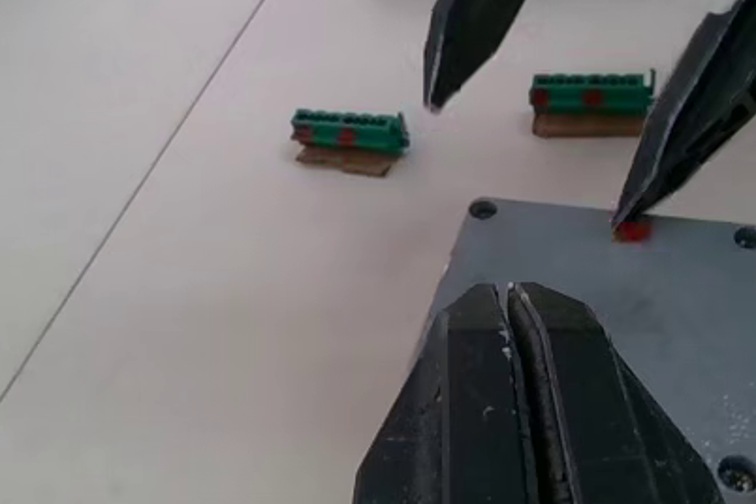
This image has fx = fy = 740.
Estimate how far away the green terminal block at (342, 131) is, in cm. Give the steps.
Physical span ≈ 4.5 cm
Edge pixels: (293, 130), (406, 134)
Span in pixels = sqrt((406 - 293)^2 + (134 - 130)^2) = 113 px
Depth = focal length * physical span / span in pixels = 740 * 4.5 / 113 = 29.5 cm
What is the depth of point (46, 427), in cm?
23.4
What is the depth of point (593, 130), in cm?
26.5
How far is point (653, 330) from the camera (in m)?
0.156
